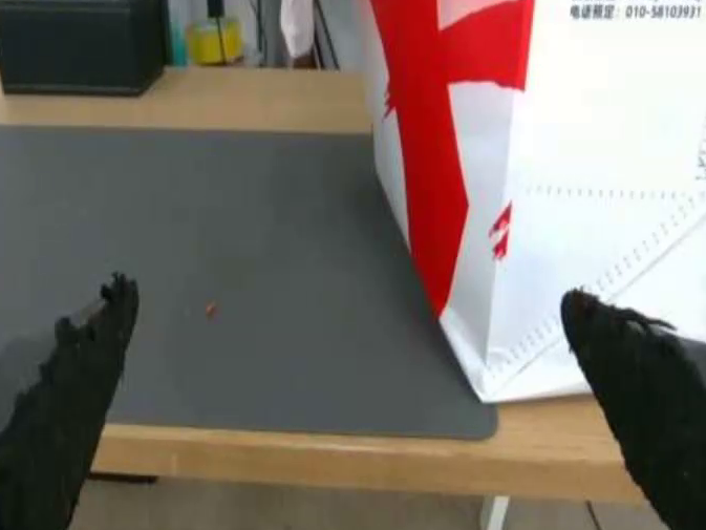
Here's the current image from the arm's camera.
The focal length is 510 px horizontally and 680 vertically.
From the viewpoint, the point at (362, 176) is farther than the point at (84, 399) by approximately 455 millimetres.
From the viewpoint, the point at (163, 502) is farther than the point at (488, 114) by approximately 1049 millimetres.
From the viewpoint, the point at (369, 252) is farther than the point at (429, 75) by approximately 153 millimetres.
